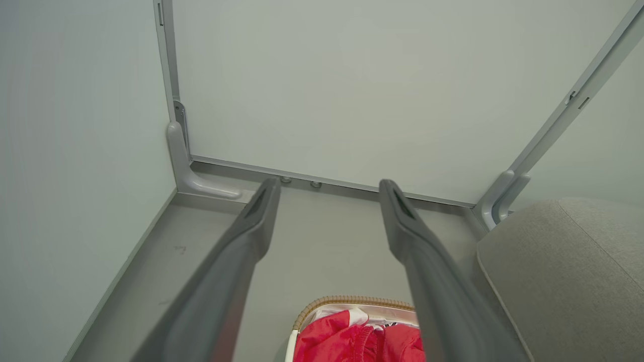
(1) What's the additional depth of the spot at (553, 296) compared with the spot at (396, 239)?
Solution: 32.8cm
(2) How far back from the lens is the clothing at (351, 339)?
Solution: 38.0cm
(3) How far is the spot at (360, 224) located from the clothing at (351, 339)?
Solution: 39.5cm
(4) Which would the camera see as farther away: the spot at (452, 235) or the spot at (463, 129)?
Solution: the spot at (452, 235)
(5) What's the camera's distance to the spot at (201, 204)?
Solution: 67.5cm
